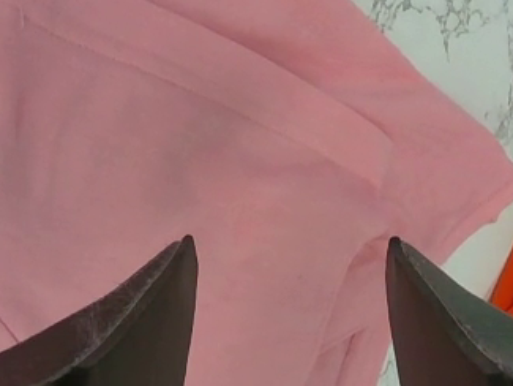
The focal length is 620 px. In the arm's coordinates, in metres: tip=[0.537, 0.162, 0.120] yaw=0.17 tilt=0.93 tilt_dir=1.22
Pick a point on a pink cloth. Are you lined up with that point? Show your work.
Pink cloth: pixel (21, 119)
Spot straight below the gripper: (143, 208)
Offset right in the picture ≈ -0.041 m
Offset up in the picture ≈ 0.033 m
Picture right, in the arm's axes = (cos(yaw), sin(yaw)) = (cos(0.17), sin(0.17)) = (0.986, 0.169)
Picture up, in the arm's axes = (-sin(yaw), cos(yaw)) = (-0.169, 0.986)
Move = offset right × picture right + offset up × picture up = -0.041 × (0.986, 0.169) + 0.033 × (-0.169, 0.986) = (-0.046, 0.026) m
Goal = tip + move = (0.537, 0.162) + (-0.046, 0.026) = (0.491, 0.188) m
Length of the move = √((-0.046)² + 0.026²) = 0.053 m
Lined up (within 0.02 m)? 0.053 ≥ 0.02, so no
